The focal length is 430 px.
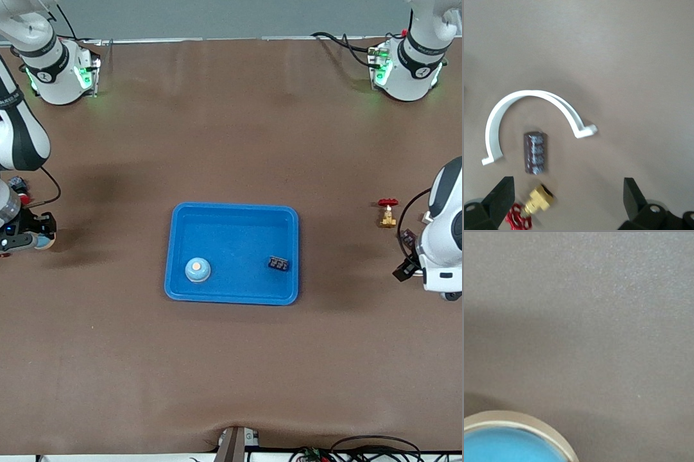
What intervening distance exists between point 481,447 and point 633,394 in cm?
9.2

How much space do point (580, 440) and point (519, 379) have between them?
0.136 ft

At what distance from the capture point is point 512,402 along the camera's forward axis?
20.3 cm

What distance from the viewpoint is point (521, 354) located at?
0.201m

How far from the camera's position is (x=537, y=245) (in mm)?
195

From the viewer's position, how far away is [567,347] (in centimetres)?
20.3

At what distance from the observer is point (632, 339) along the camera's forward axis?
0.206 meters

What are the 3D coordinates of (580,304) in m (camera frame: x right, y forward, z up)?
(0.000, 0.201, 0.020)

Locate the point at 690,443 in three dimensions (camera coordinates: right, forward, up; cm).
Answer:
(5.2, 21.5, -4.6)

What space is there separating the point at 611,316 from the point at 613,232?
0.126ft

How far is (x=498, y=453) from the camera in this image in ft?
0.442

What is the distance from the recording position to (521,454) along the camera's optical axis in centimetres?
13.6

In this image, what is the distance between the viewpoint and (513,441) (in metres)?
0.139

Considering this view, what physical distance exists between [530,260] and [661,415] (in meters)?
0.095

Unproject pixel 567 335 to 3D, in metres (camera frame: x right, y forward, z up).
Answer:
(-0.006, 0.202, 0.006)

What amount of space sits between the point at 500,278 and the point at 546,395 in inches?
2.31

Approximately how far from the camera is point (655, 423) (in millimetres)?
212
